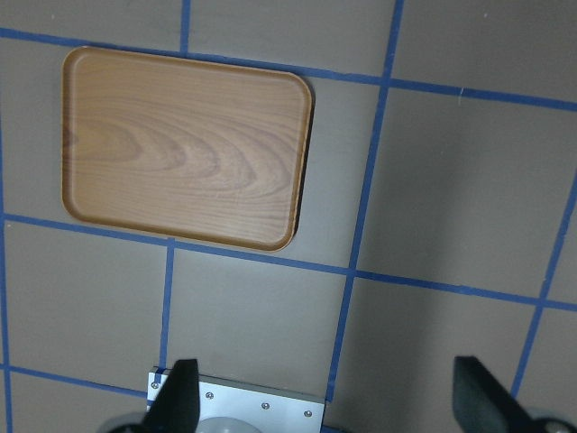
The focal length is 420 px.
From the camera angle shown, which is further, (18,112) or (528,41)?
(18,112)

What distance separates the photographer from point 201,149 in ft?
1.703

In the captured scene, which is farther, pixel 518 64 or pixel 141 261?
pixel 141 261

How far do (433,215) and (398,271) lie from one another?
83mm

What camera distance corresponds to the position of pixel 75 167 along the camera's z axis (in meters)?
0.540

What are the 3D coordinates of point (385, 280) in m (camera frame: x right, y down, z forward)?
(0.120, 0.083, 0.537)

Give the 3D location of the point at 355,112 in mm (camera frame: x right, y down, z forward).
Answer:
(75, -122, 493)

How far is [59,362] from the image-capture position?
0.613 meters

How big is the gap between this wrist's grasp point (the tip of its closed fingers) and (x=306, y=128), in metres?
0.377

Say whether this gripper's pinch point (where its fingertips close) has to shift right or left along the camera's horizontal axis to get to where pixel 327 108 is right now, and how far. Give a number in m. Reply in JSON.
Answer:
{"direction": "right", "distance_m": 0.030}

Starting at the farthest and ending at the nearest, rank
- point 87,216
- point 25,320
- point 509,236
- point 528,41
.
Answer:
point 25,320
point 87,216
point 509,236
point 528,41

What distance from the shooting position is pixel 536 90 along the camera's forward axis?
18.48 inches

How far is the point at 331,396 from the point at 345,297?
0.150 meters

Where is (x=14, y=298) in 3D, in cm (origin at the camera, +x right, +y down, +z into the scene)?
(-39.8, 11.8, 59.5)

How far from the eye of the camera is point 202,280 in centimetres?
56.1

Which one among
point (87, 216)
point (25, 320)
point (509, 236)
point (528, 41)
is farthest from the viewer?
point (25, 320)

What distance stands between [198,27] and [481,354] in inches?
21.39

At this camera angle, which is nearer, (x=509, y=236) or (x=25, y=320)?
(x=509, y=236)

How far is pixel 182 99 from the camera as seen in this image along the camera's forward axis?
0.508 metres

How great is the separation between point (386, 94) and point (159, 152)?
28.6 cm

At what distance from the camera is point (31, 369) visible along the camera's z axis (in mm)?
620

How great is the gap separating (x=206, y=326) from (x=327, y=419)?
218mm

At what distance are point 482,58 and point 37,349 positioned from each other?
712 mm

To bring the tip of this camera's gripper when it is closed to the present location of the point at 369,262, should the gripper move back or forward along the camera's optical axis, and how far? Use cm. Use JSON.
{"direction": "forward", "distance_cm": 37.3}

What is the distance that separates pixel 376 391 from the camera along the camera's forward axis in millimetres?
574

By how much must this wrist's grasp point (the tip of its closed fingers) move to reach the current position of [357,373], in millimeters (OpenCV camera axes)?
(77, 157, 410)

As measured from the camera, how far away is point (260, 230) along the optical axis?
536 mm
